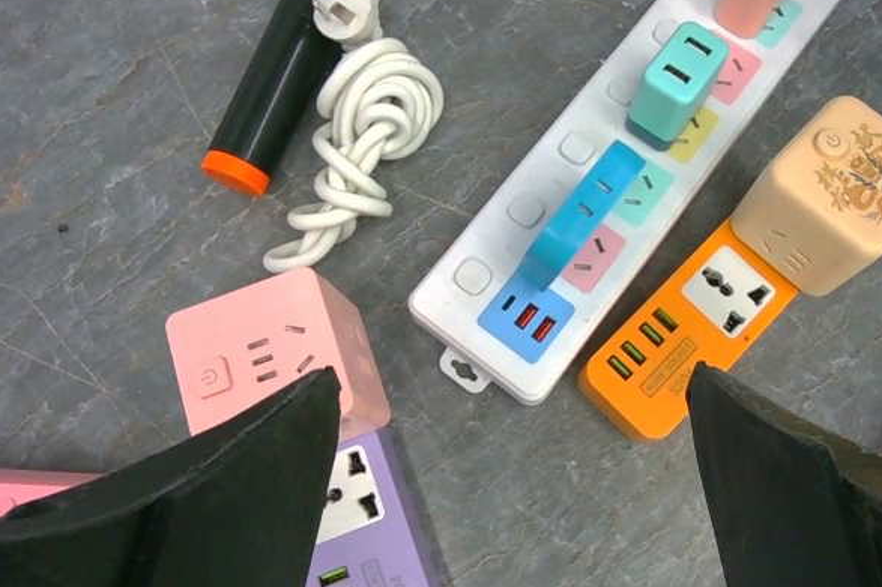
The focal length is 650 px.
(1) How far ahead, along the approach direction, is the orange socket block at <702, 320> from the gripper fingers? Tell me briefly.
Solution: Estimated 106 millimetres.
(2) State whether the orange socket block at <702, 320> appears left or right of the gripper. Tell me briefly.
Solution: Right.
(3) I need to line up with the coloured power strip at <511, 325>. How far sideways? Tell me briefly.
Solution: Approximately 4 millimetres to the left.
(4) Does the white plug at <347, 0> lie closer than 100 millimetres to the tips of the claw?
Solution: no
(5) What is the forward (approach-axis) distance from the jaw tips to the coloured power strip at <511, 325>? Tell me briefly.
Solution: It's 105 millimetres.
